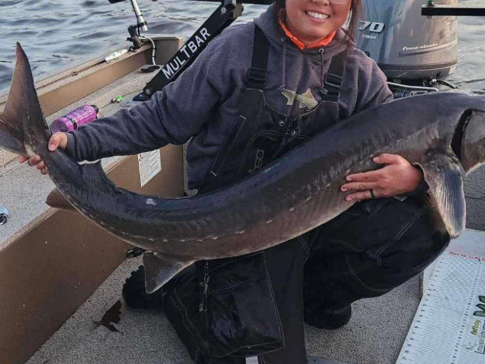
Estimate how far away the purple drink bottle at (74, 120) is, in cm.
279.1
